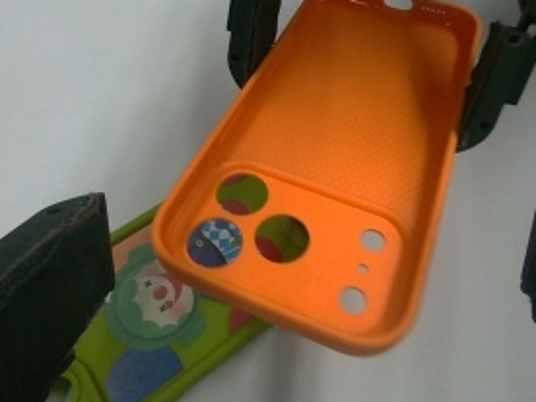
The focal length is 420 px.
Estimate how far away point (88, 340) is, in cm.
16.9
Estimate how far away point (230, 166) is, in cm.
14.4
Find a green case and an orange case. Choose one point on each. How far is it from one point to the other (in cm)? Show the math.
Green case: at (162, 336), depth: about 17.1 cm
Orange case: at (335, 142), depth: about 15.1 cm
Offset across the image: about 10.3 cm
Depth offset = 17.1 - 15.1 = 2.0 cm
Straight-line distance = sqrt(offset across the image^2 + depth offset^2) = sqrt(10.3^2 + 2.0^2) = 10.5 cm
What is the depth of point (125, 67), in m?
0.257
